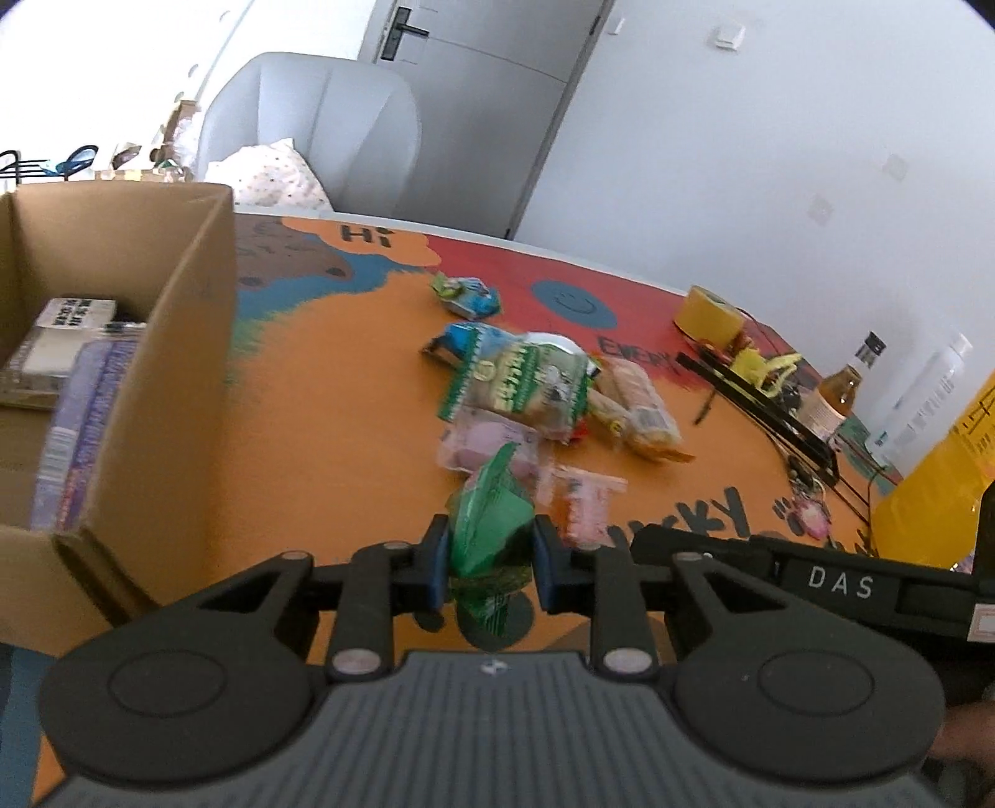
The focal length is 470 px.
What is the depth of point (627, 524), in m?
0.259
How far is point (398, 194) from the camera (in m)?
0.852
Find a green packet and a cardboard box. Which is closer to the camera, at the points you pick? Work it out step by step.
Green packet: at (533, 380), depth ≈ 26.8 cm
Cardboard box: at (153, 248), depth ≈ 19.0 cm
Compare the depths: 19.0 < 26.8
Closer: cardboard box
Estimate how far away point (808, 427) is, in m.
0.437
